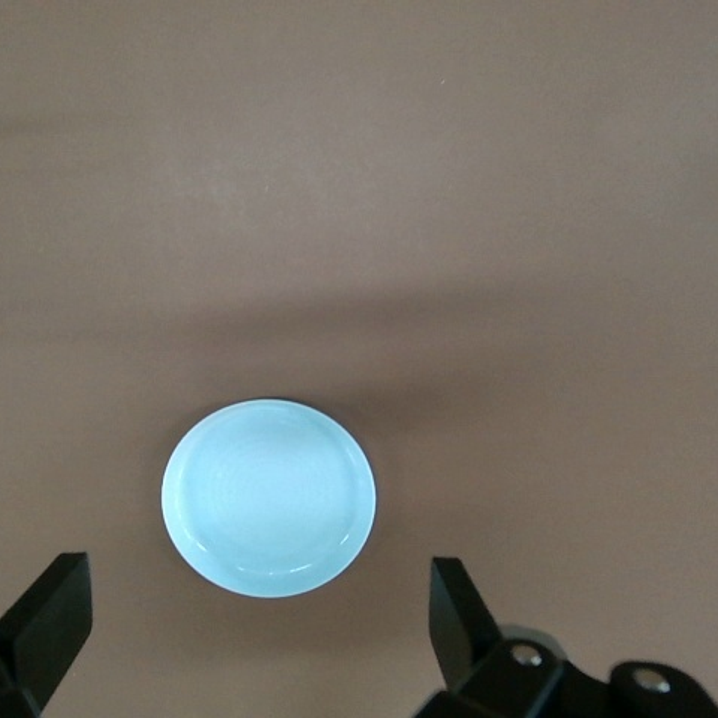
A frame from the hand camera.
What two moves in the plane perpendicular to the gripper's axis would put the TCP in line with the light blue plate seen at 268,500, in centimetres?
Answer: left: 1.8 cm / down: 10.4 cm
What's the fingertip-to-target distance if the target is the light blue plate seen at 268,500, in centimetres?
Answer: 35.6 cm
